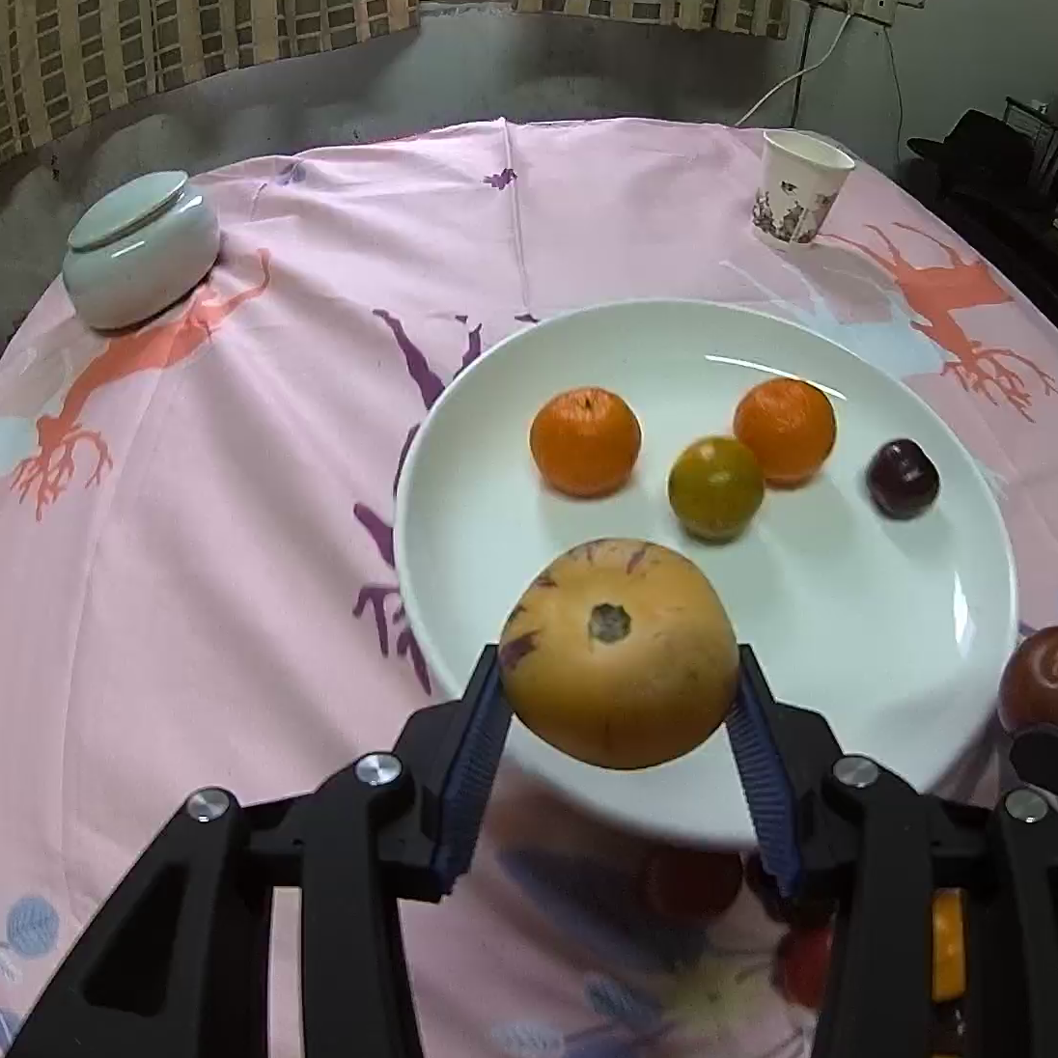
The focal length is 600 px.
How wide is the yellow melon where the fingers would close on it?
Somewhere near 44 mm.
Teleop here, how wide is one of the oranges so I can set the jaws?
44 mm
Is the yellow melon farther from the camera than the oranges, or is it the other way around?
The oranges are further.
